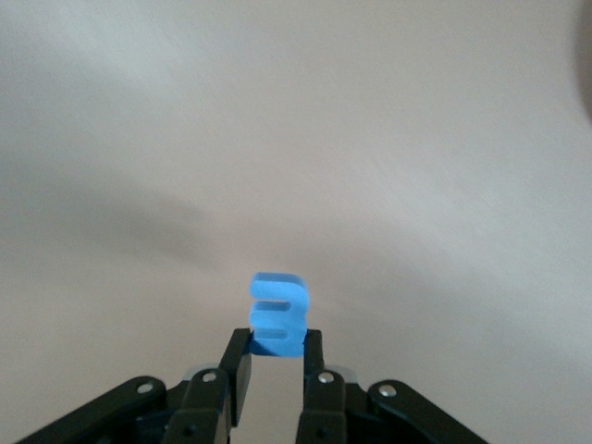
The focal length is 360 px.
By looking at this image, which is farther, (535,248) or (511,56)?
(535,248)

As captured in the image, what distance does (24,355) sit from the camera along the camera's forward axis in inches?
10.48

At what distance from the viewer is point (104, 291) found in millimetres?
263

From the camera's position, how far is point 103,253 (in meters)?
0.257

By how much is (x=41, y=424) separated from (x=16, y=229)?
156 millimetres

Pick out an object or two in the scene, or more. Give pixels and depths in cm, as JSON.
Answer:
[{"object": "small blue foam lowercase letter", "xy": [277, 315], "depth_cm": 14.7}]

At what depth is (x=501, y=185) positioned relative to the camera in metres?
0.281

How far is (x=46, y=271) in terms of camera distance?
10.05 inches

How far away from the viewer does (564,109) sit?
0.899 ft

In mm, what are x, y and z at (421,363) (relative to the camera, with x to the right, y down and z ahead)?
(105, 119, 307)

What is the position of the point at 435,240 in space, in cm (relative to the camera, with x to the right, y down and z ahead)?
(10.8, 1.1, 28.5)

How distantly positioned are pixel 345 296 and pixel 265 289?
0.502ft

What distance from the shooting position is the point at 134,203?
0.829 feet

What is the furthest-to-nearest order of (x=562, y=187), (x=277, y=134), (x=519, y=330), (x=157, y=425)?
(x=519, y=330) → (x=562, y=187) → (x=277, y=134) → (x=157, y=425)

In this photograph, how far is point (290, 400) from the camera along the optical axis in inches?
11.81

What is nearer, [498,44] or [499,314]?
[498,44]

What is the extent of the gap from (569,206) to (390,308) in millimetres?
169

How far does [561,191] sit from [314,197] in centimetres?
20.3
